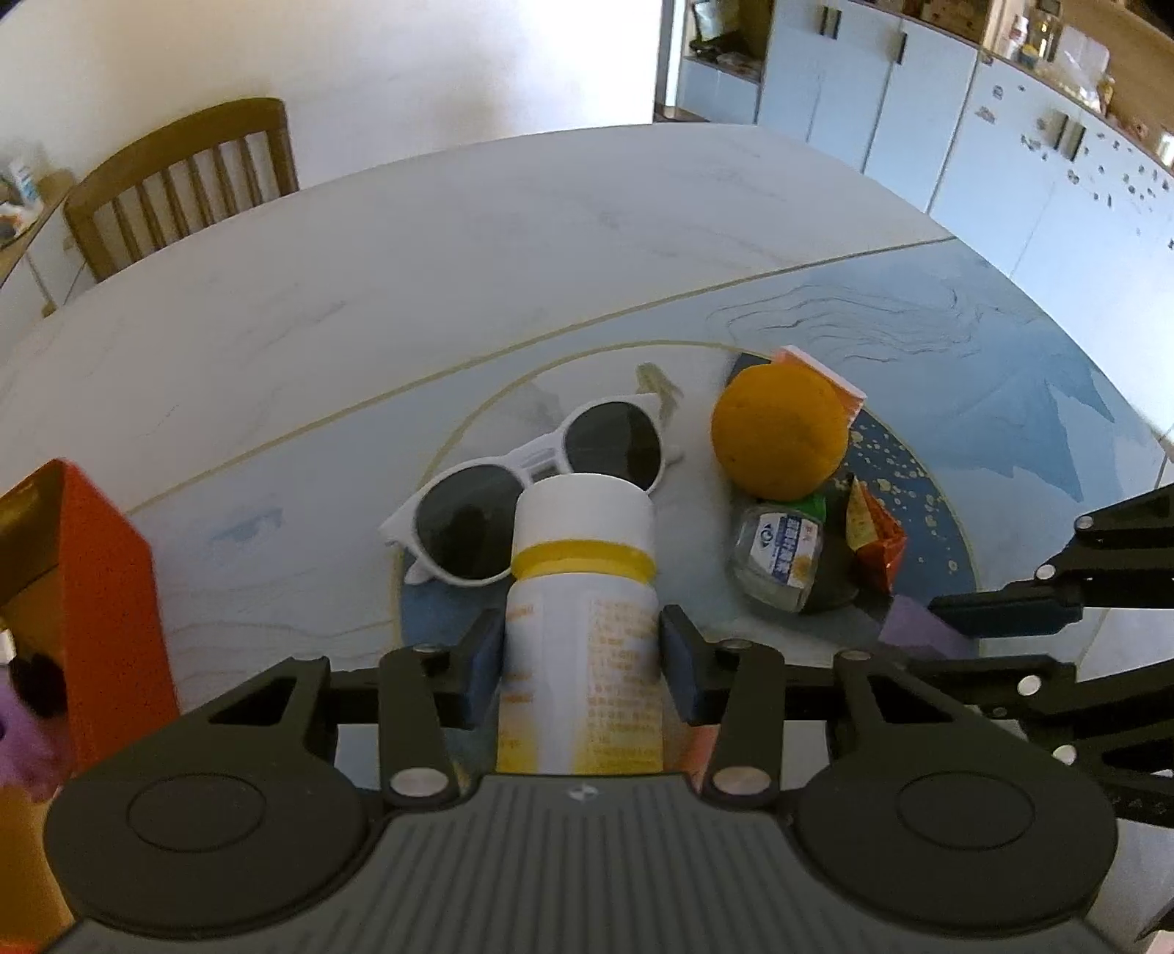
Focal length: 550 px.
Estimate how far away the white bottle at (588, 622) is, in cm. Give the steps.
Actual span ≈ 4.0 cm
Endpoints: (504, 621), (657, 624)
Apparent span = √((657 - 504)² + (624 - 621)²) = 153 px
Depth = focal length · actual span / apparent span = 550 · 4.0 / 153 = 14.4 cm
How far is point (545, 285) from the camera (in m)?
0.298
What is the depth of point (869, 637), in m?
0.184
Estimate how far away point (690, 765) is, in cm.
15.6
